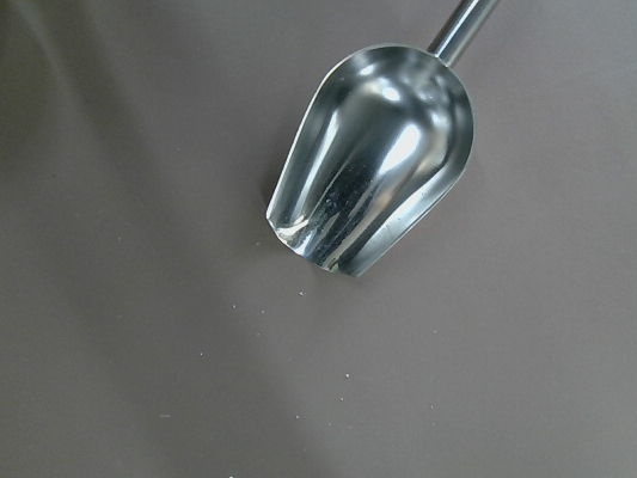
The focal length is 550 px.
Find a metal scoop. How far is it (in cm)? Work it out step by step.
Location: (384, 141)
Endpoints: (340, 62), (473, 117)
Size in pixels = sqrt((473 - 340)**2 + (117 - 62)**2) = 144 px
Physical size ~ 8.2 cm
Distance from the camera = focal length * physical size / size in pixels = 550 * 8.2 / 144 = 31.3 cm
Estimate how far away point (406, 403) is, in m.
0.37
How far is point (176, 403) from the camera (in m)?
0.36
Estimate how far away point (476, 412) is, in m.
0.38
